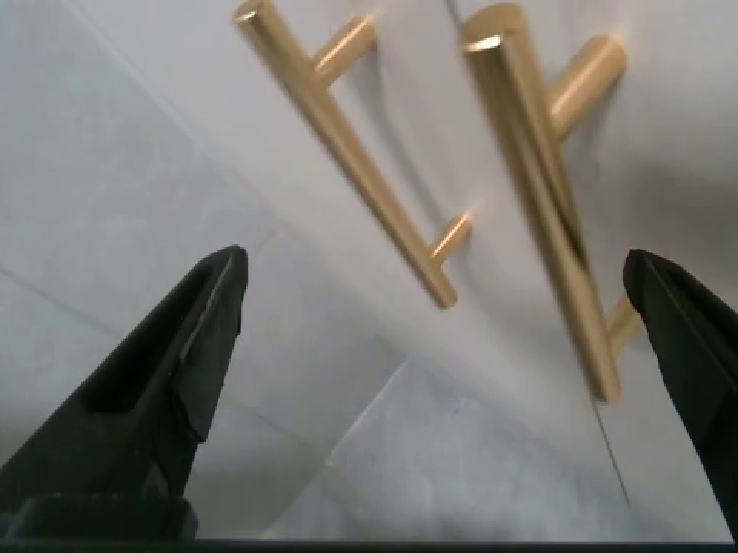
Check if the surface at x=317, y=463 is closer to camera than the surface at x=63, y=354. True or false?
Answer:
false
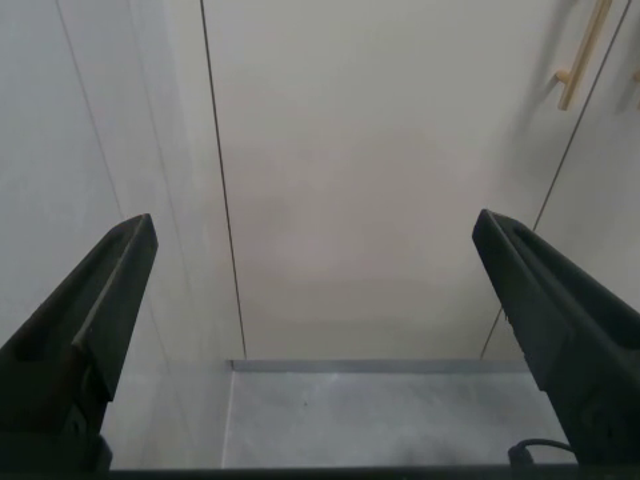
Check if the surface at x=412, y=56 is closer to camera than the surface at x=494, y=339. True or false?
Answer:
true
